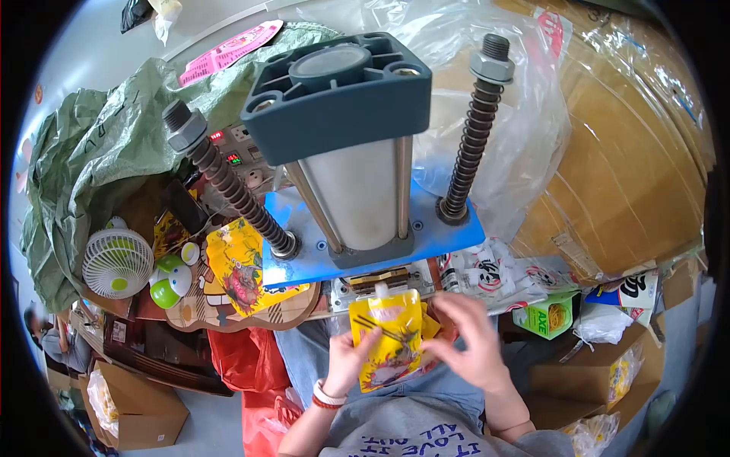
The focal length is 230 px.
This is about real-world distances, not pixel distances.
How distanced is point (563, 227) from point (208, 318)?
0.71 metres

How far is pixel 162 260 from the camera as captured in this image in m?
0.47

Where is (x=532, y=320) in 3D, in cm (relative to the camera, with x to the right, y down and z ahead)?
(37.4, 21.8, 39.6)

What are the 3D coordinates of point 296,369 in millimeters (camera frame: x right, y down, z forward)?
(-161, 329, 436)

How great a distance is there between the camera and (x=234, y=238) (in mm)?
446

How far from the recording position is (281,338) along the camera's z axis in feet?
1.55

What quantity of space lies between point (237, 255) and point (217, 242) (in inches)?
2.36

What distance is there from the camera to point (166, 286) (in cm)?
44.1

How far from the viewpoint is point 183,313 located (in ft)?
1.46

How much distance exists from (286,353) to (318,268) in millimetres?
372

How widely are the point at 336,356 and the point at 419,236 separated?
23.2 cm

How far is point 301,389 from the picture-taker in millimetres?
426

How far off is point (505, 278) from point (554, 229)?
0.18 metres

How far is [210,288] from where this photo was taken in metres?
0.47

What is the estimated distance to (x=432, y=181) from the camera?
0.745ft

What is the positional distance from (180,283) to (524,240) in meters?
0.77

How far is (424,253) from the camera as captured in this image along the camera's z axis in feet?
0.72

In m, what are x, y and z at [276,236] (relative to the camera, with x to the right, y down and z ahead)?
(-0.086, 0.012, 0.208)
